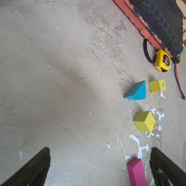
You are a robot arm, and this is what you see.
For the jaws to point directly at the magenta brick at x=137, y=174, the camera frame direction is down.
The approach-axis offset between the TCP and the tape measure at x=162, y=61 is 10.1 in.
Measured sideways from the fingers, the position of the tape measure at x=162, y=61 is 7.4 in to the right.
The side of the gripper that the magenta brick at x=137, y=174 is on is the right.
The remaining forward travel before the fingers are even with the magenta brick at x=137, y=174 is 2.2 in.
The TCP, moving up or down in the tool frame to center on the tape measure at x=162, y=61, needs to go 1.1 in up.
